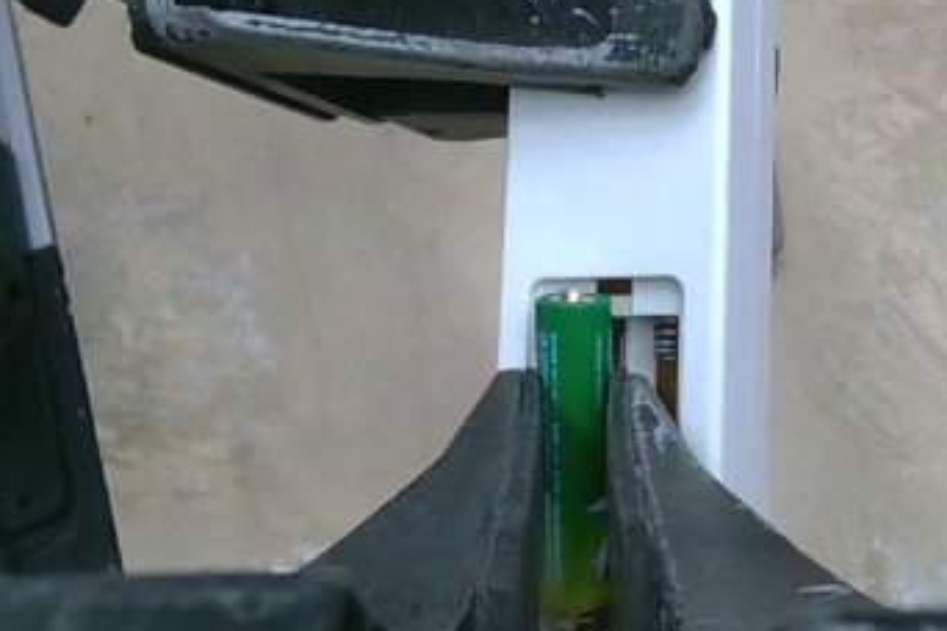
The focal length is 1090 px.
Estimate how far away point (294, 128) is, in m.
0.516
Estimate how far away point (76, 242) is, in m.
0.493
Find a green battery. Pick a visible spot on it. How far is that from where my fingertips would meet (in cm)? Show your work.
Where the fingertips would meet: at (576, 397), depth ≈ 14.9 cm
Green battery: at (574, 319), depth ≈ 14.0 cm
Ahead = object depth - fingertip depth = 14.0 - 14.9 = -0.9 cm
Right of the fingertips ≈ 0.0 cm
Down from the fingertips ≈ -1.1 cm
Straight-line distance = sqrt(ahead^2 + right^2 + down^2) = sqrt((-0.9)^2 + 0.0^2 + (-1.1)^2) = 1.4 cm
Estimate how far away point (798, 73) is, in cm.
51.5
